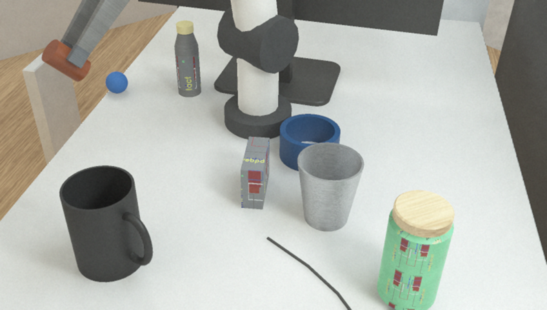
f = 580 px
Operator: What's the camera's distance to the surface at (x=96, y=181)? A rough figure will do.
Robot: 709 mm
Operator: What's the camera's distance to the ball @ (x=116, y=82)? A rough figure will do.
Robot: 1042 mm
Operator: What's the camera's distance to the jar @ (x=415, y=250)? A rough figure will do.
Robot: 606 mm
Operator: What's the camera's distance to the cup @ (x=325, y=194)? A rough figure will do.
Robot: 729 mm
